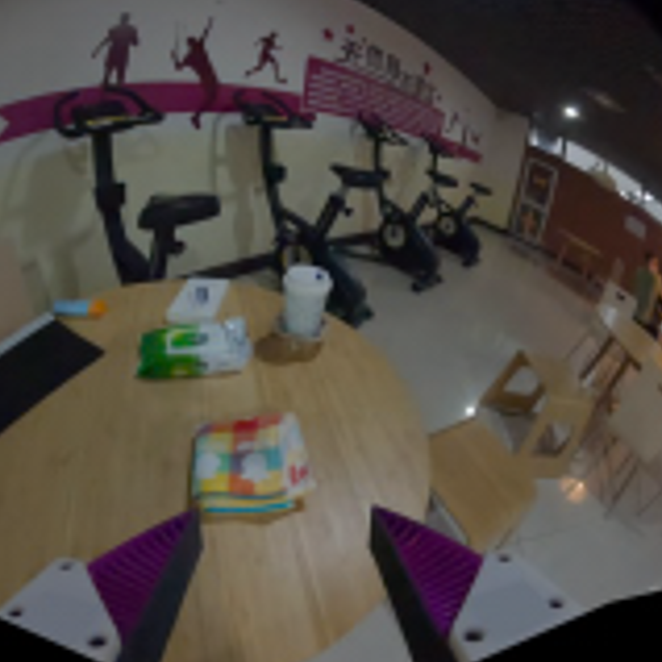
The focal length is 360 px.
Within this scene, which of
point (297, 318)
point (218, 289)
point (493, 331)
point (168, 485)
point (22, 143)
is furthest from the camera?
point (493, 331)

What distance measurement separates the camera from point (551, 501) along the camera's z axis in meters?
1.513

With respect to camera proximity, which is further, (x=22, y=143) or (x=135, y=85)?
(x=135, y=85)

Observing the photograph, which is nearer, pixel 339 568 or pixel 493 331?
pixel 339 568

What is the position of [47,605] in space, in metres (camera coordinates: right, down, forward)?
(-0.070, 0.067, 0.048)

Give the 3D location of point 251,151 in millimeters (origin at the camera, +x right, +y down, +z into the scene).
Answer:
(-533, -1331, 2398)

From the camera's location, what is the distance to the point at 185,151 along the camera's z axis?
200.1 cm

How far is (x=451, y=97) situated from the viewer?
4.140 metres

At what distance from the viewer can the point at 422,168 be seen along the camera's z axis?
4.322 metres

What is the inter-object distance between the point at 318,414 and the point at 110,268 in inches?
79.12

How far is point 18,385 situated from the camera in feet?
1.578

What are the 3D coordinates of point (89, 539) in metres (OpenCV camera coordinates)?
(-0.294, 0.250, 0.319)

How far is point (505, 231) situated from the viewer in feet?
22.145

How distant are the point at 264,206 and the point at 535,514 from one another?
9.077 ft

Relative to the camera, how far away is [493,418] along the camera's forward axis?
77.88 inches

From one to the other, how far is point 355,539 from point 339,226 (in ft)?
11.296

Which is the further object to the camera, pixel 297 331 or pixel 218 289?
pixel 218 289

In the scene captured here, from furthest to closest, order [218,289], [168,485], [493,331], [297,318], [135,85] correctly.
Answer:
[493,331] → [135,85] → [218,289] → [297,318] → [168,485]

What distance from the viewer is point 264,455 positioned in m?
0.436

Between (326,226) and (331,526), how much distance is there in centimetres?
194.9

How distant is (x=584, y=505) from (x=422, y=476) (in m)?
1.806

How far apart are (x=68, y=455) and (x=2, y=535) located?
0.173 meters

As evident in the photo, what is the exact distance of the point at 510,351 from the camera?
2761 mm
